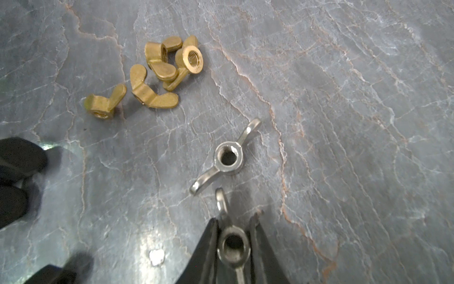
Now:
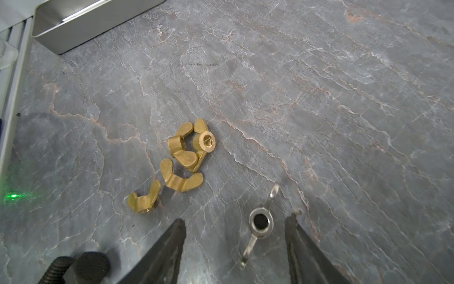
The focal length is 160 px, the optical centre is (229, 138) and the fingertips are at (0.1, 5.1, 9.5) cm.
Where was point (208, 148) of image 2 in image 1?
[192, 68]
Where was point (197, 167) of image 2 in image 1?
[174, 85]
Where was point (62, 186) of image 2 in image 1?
[11, 66]
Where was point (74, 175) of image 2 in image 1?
[28, 59]
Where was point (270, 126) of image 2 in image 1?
[269, 69]
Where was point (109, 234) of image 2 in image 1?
[54, 131]
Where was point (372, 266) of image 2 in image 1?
[332, 233]
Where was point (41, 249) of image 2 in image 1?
out of view
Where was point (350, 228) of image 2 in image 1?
[323, 192]
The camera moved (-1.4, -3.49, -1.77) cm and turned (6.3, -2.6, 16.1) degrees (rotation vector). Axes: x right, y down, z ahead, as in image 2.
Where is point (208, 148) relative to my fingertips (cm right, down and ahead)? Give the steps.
In image 1: (192, 68)
Lens distortion: small, but non-square pixels can throw off triangulation
Depth by eye ≈ 14.1 cm
Right of the camera = (x - centre x) · depth / focal length = (208 - 229) · 14.1 / 160 = -1.9 cm
Down from the camera = (y - centre y) · depth / focal length = (148 - 138) · 14.1 / 160 = 0.9 cm
Offset = (right, down, depth) - fingertips = (-1.9, 0.9, 14.1) - (0.1, 5.1, 9.5) = (-2.0, -4.2, 4.6) cm
Between the fingers? no
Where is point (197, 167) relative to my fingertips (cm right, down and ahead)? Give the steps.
In image 1: (174, 85)
Lens distortion: small, but non-square pixels can throw off triangulation
Depth by eye ≈ 14.0 cm
Right of the camera ≈ -2.8 cm
Down from the camera ≈ 2.3 cm
Offset = (right, down, depth) - fingertips = (-2.8, 2.3, 14.0) - (0.1, 5.1, 9.5) = (-2.9, -2.8, 4.5) cm
Between the fingers? no
